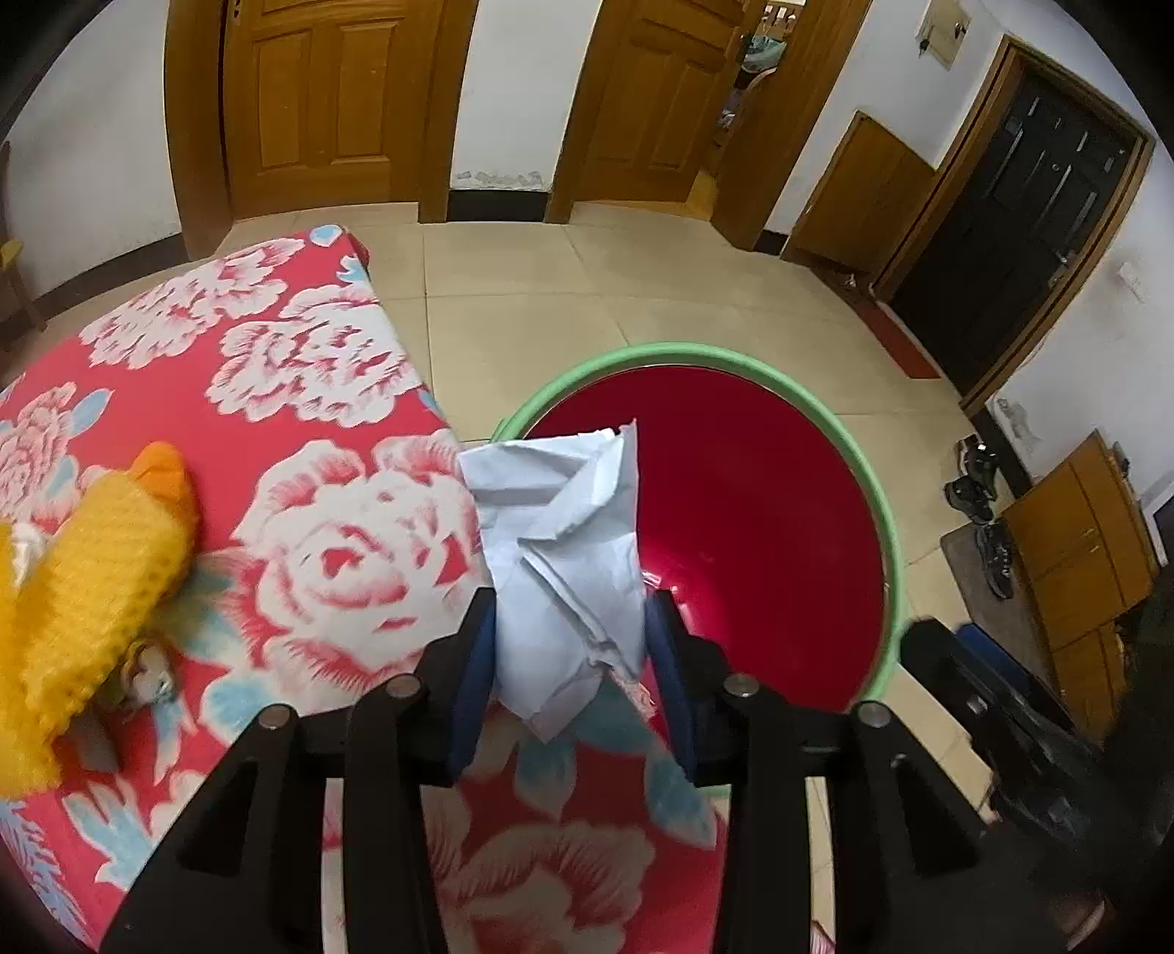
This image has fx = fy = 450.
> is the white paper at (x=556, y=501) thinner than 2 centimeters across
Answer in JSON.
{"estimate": false}
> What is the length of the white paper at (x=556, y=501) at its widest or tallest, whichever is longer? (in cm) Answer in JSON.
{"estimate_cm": 7.6}
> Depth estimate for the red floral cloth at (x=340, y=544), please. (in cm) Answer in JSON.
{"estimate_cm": 13.6}
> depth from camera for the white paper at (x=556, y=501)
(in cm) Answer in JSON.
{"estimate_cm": 11.7}
